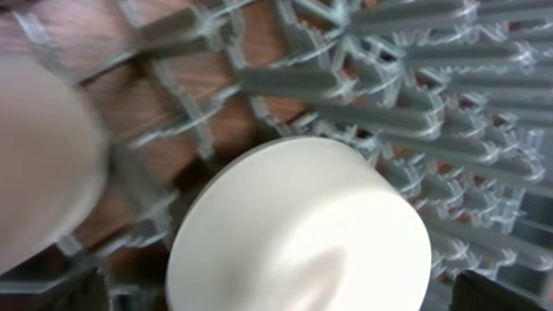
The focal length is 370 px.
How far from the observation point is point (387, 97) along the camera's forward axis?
0.821 feet

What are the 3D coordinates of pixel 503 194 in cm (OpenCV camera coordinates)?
(22.1, 3.8, 35.5)

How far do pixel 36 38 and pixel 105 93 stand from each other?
34 mm

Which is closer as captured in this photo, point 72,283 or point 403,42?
point 72,283

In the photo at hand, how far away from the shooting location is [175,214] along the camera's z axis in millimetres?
195

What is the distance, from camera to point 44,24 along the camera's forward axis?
15.4cm

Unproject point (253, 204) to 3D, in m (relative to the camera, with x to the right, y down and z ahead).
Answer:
(-0.009, 0.020, 0.149)

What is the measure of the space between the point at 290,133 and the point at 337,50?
5.9cm

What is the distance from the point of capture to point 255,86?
0.611ft

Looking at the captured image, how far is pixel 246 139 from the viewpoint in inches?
8.24

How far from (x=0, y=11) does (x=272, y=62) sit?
12.5 cm

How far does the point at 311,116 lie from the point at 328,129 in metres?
0.01

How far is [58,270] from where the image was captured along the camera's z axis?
17.2 cm

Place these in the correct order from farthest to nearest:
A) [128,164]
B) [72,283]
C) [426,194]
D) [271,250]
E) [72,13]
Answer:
[426,194]
[128,164]
[72,13]
[271,250]
[72,283]

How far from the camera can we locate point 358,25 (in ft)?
0.72

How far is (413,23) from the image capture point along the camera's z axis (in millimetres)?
188

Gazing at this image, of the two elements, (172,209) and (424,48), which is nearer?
(172,209)

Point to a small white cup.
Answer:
(299, 251)
